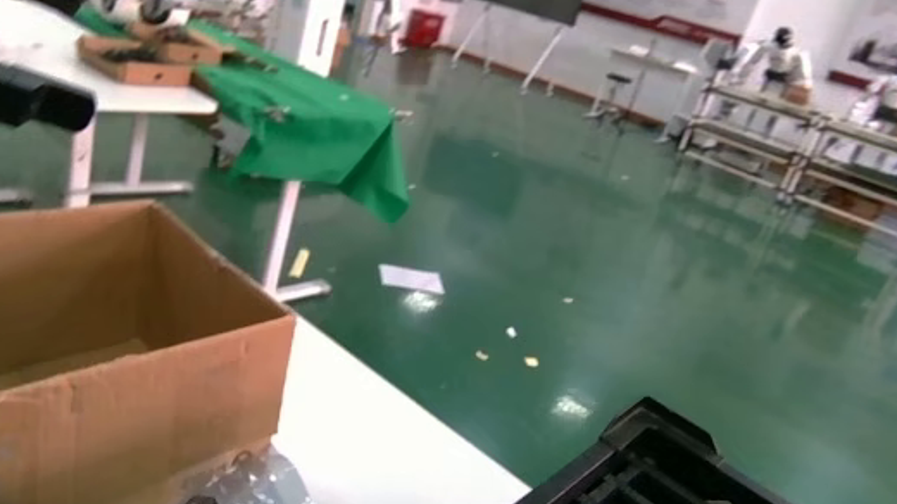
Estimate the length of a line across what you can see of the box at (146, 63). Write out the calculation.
Real size ≈ 26.8 cm
Endpoints: (80, 57), (190, 67)
Size in the image = √((190 - 80)² + (67 - 57)²) = 110 px
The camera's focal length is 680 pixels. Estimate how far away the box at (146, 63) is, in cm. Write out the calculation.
Depth = focal length × real size / size in the image = 680 × 26.8 / 110 = 165.7 cm
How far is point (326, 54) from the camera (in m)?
3.37
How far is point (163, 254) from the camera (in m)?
0.68
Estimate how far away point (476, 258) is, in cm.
311.9
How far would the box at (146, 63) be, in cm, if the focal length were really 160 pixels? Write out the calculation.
Depth = focal length × real size / size in the image = 160 × 26.8 / 110 = 39.0 cm
